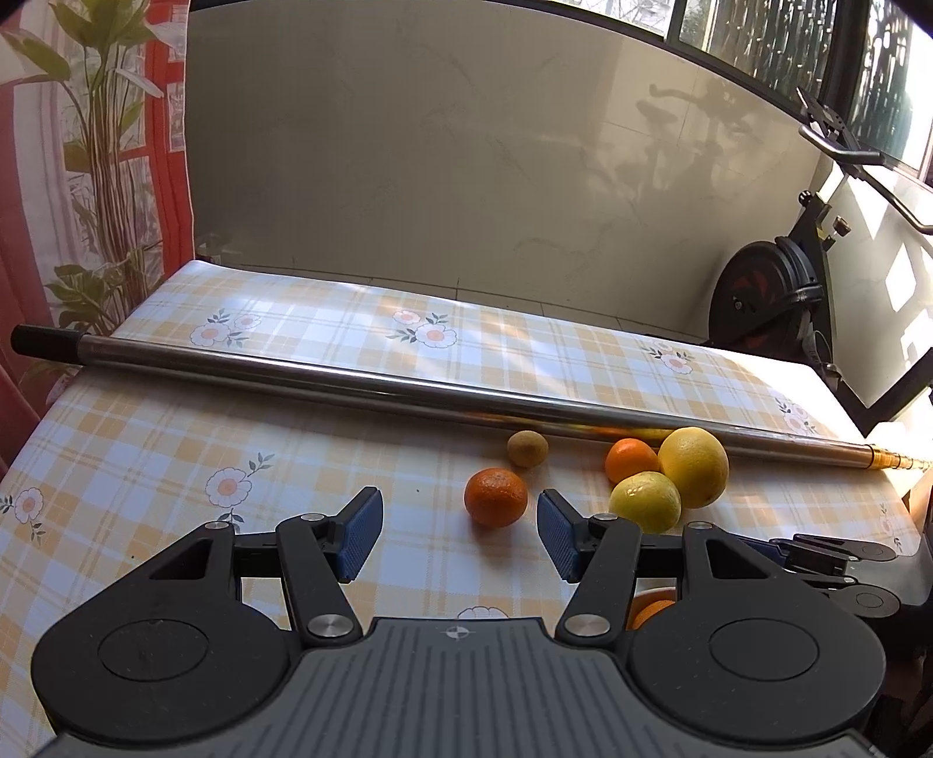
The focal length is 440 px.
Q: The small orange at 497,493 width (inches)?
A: 1.5
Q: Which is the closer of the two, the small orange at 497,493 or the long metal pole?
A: small orange
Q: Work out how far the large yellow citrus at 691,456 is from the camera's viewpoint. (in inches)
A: 10.6
